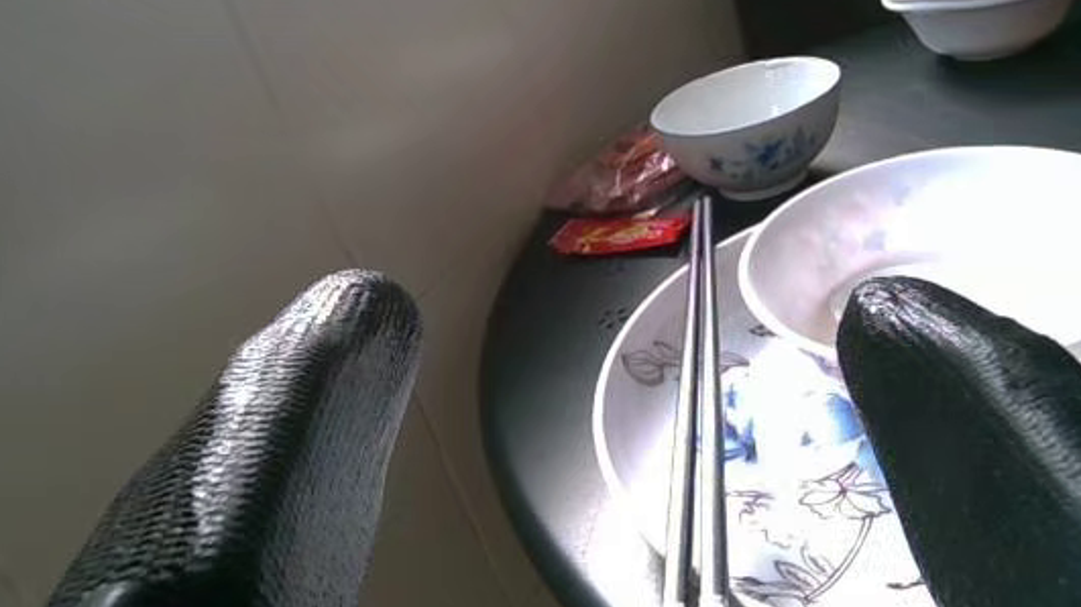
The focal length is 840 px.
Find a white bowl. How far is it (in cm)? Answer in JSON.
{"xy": [729, 135], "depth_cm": 44.4}
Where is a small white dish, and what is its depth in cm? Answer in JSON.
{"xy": [980, 3], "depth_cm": 52.4}
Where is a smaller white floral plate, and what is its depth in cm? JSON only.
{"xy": [821, 563], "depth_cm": 24.4}
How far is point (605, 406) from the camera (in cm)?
30.1
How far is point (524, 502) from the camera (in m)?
0.33
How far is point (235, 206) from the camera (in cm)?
39.2
